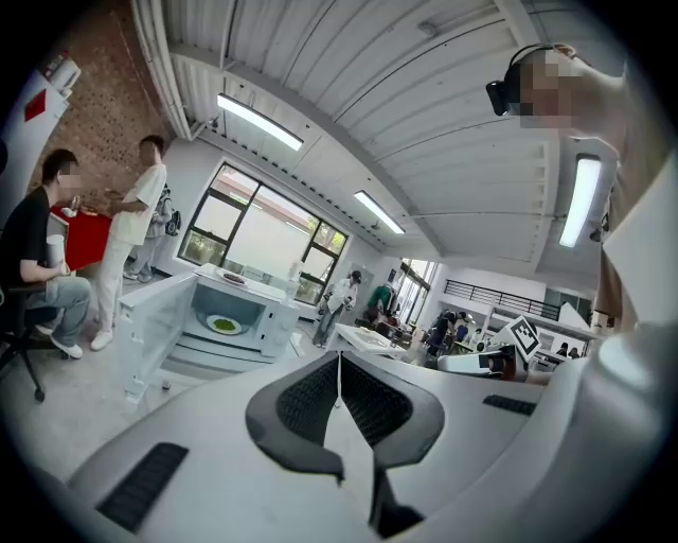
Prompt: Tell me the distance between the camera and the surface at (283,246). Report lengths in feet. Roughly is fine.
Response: Around 12 ft.

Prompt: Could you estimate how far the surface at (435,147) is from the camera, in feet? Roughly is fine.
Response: Around 4 ft.

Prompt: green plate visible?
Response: Yes.

